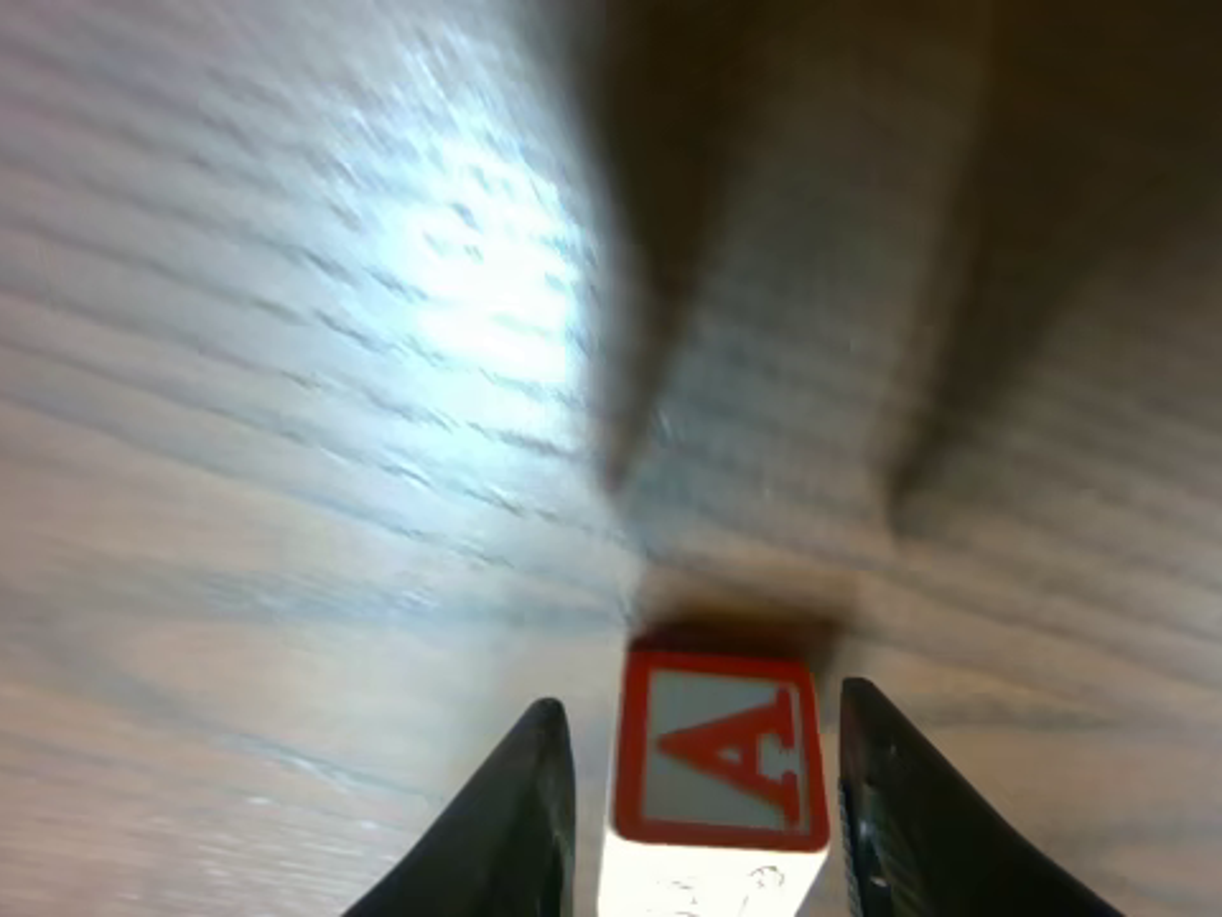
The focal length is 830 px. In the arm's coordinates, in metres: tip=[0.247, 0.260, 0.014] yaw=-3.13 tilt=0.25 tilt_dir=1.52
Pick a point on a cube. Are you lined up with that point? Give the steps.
Cube: at (719, 803)
Spot straight below the gripper: (683, 582)
Error right in the image: about 0.005 m
Error up in the image: about -0.011 m
Image right, in the arm's axes = (cos(yaw), sin(yaw)) = (cos(-3.13), sin(-3.13)) = (-1.000, -0.012)
Image up, in the arm's axes = (-sin(yaw), cos(yaw)) = (0.012, -1.000)
Move = error right * image right + error up * image up = 0.005 * (-1.000, -0.012) + (-0.011) * (0.012, -1.000) = (-0.005, 0.011) m
New position = tip + move = (0.247, 0.260) + (-0.005, 0.011) = (0.242, 0.271) m
Length of the move = sqrt((-0.005)^2 + 0.011^2) = 0.012 m
Lined up (within 0.02 m)? 0.012 < 0.02, so yes
